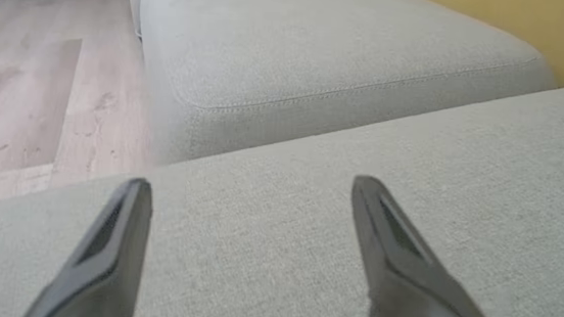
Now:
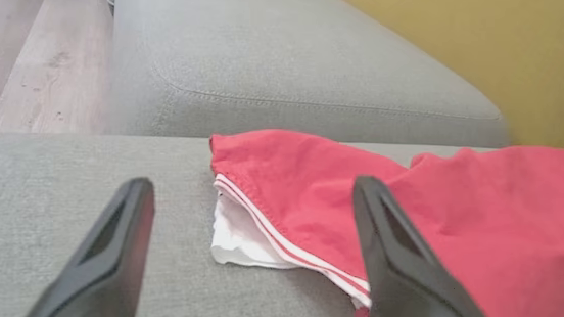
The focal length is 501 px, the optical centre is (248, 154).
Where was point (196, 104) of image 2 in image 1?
[221, 120]
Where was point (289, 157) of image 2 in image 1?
moved
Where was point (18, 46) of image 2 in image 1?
[65, 97]
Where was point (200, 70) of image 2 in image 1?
[219, 85]
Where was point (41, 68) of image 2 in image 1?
[88, 112]
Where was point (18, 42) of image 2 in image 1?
[64, 93]
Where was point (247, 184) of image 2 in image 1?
moved
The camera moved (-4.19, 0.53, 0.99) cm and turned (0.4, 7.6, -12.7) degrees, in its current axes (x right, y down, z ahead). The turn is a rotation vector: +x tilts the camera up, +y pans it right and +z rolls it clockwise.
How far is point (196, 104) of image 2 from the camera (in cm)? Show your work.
Same point in image 1: (221, 120)
Lens distortion: small
With the camera's turn undone = (221, 120) rotated by (-0.4, -7.6, 12.7) degrees = (162, 110)
Parallax in x = 162 - 196 = -34 px
Pixels from centre = 162 - 248 = -86 px
Depth = (focal length * move right - pixels from centre * move ahead) / parallax = (501 * (-4.19) - (-86) * 0.99) / (-34) = (-2099.19 - (-85.14)) / (-34) = -2014.05 / (-34) = 59.2 cm
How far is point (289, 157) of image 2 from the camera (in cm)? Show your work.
Same point in image 1: it moved, so can't triangulate
Depth: about 31.9 cm
